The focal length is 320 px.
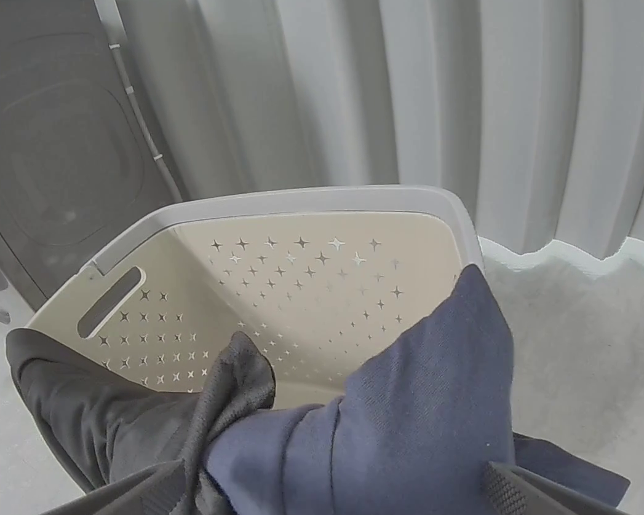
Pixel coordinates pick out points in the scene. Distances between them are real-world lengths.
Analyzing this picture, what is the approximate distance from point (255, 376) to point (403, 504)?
0.269 ft

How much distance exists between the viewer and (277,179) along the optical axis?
784 mm

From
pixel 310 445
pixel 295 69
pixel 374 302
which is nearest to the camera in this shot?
pixel 310 445

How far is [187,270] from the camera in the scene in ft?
1.39

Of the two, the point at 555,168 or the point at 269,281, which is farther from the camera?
the point at 555,168

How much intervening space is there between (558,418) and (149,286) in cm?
62.3

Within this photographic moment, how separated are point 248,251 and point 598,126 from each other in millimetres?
711

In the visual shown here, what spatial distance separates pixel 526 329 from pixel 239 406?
60.8 centimetres

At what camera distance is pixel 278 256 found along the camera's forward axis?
0.38 meters

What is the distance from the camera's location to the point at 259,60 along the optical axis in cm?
64.8

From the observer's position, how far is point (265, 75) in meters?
0.67

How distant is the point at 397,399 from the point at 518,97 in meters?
0.67

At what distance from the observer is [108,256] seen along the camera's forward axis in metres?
0.34

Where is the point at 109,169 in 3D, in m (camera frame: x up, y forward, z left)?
(0.177, 0.542, 0.401)

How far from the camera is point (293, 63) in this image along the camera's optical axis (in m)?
0.67

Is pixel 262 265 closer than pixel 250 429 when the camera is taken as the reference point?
No

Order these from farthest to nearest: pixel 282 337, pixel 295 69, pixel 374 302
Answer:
pixel 295 69 > pixel 282 337 > pixel 374 302

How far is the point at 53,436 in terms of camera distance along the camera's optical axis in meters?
0.17

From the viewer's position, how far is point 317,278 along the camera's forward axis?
381 mm

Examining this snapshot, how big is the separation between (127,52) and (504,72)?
0.75m

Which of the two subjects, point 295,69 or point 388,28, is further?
point 295,69

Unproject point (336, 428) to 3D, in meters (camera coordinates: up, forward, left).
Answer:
(-0.055, 0.094, -0.005)

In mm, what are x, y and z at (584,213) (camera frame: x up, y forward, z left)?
(120, 607, -594)
